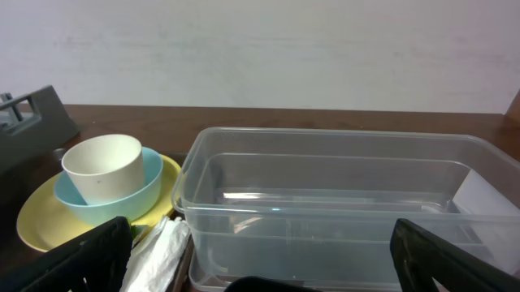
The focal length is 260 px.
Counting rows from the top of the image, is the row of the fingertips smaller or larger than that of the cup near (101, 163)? Larger
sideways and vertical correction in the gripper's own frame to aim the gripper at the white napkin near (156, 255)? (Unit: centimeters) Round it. Left by 10 centimeters / down by 13 centimeters
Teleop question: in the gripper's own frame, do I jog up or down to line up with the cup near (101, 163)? Down
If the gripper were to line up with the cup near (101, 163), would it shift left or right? Left
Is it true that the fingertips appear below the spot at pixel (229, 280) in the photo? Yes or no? No
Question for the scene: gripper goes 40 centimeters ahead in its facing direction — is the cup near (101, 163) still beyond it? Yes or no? No
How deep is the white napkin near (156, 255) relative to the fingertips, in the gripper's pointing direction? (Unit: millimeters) 111 millimeters
